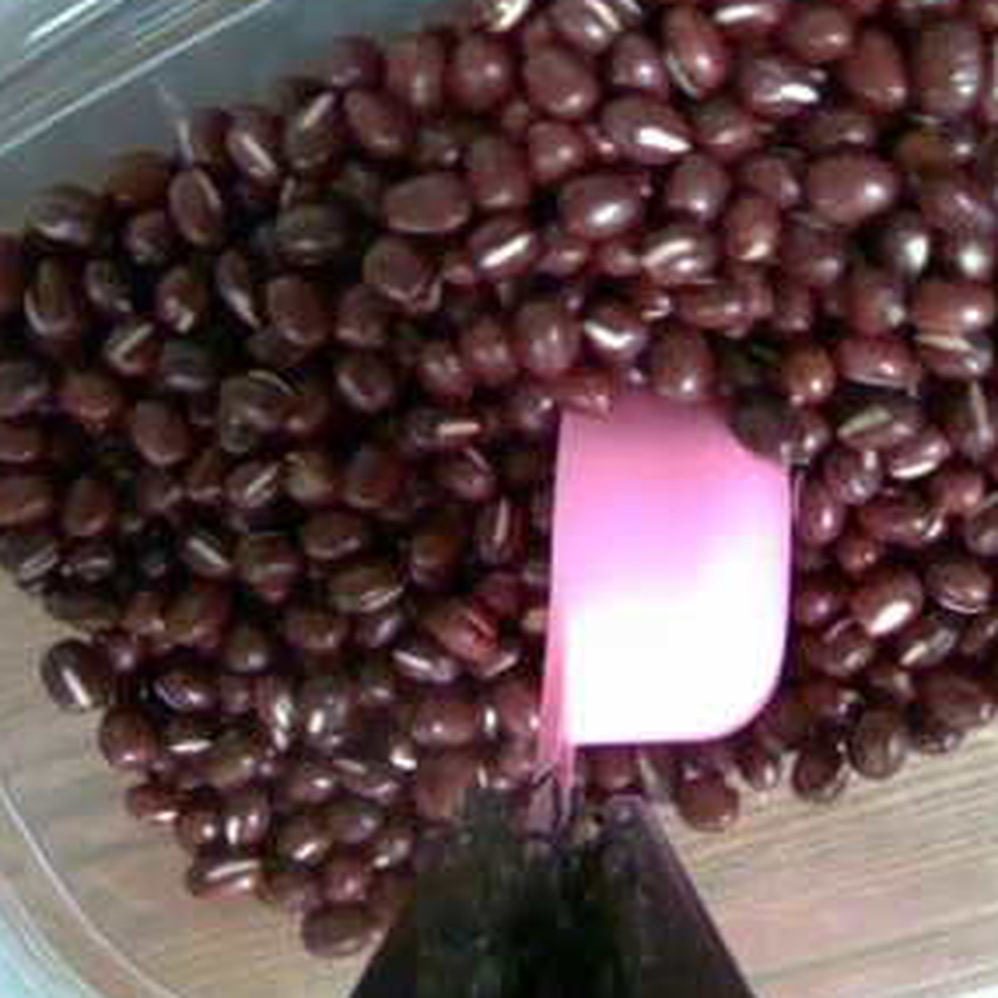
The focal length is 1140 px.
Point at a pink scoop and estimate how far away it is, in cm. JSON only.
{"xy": [667, 611], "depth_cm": 10.7}
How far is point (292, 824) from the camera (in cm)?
12.8
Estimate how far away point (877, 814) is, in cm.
17.5
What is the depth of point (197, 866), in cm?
13.1
